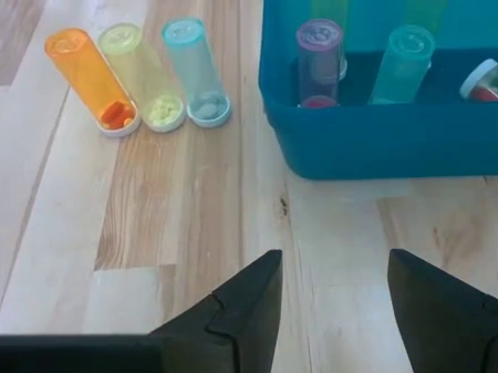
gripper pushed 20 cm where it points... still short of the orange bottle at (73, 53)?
No.
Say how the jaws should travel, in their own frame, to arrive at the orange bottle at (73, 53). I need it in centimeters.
12.8 cm to the left, then 6.3 cm up, then 10.1 cm forward.
